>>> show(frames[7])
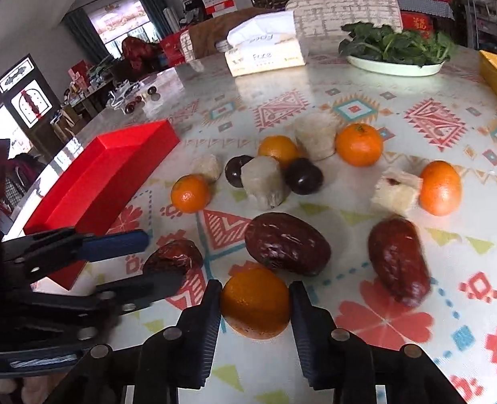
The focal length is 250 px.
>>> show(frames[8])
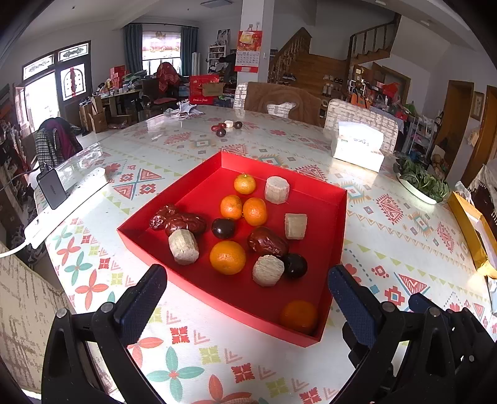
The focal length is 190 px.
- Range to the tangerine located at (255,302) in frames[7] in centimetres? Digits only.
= 10.1
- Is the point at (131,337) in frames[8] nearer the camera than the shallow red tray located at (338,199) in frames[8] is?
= yes
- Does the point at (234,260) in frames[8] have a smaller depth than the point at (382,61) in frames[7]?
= yes
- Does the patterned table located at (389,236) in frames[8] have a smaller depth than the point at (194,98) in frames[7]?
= yes
